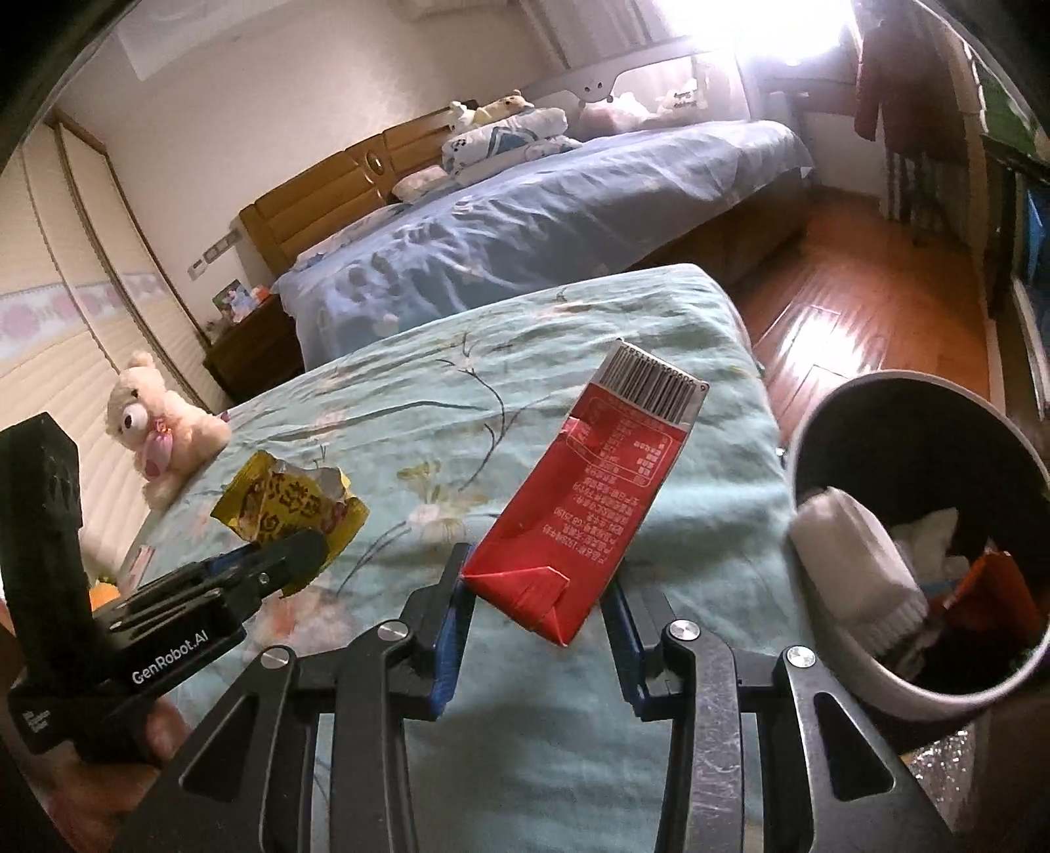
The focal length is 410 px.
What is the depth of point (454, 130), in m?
1.398
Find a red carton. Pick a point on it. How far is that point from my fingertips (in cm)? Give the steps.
Where the fingertips would meet: pixel (536, 561), depth ≈ 12.9 cm
Red carton: pixel (556, 546), depth ≈ 9.9 cm
Forward = object depth - fingertip depth = 9.9 - 12.9 = -3.0 cm
Right of the fingertips ≈ 0.5 cm
Down from the fingertips ≈ -1.3 cm
Total distance = √(forward² + right² + down²) = √((-3.0)² + 0.5² + (-1.3)²) = 3.3 cm
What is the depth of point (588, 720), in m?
0.114
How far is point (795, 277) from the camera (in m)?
1.079
